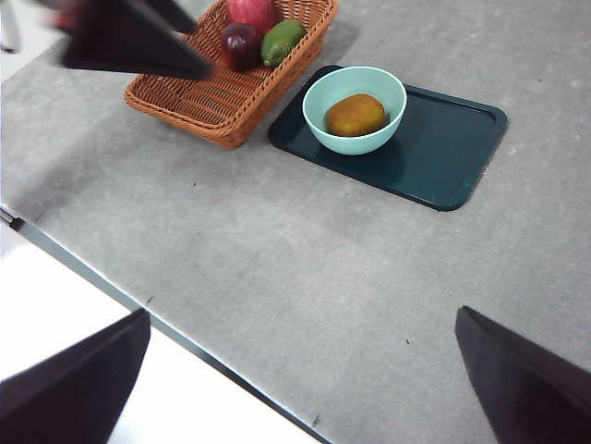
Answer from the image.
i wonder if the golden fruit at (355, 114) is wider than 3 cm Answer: yes
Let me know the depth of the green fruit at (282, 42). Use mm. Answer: The green fruit at (282, 42) is at a depth of 577 mm.
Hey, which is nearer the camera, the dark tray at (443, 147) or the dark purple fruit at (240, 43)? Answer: From the camera's viewpoint, the closer of the dark tray at (443, 147) and the dark purple fruit at (240, 43) is the dark tray.
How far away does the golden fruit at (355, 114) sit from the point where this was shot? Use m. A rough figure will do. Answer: The range from the camera to the golden fruit at (355, 114) is 0.49 m.
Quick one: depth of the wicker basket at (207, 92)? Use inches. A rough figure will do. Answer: The z-distance from the camera to the wicker basket at (207, 92) is 24 in.
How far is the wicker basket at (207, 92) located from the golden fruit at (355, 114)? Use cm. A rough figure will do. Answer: Measured point to point, the wicker basket at (207, 92) and the golden fruit at (355, 114) are 25 cm apart.
